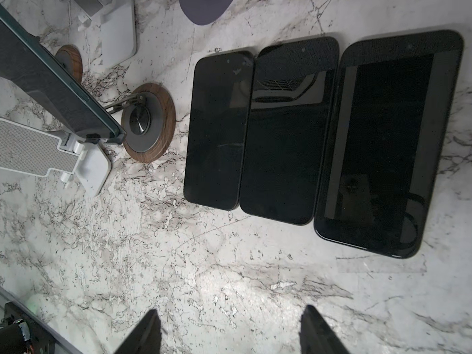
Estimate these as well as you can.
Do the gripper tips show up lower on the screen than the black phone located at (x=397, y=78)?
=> Yes
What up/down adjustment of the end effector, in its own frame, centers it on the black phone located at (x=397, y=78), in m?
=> Up 0.084 m
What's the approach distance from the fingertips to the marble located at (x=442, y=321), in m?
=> About 0.040 m
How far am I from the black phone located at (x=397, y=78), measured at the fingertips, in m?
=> About 0.193 m
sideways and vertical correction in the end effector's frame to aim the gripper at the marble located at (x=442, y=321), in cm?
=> Right 15.4 cm / down 5.7 cm
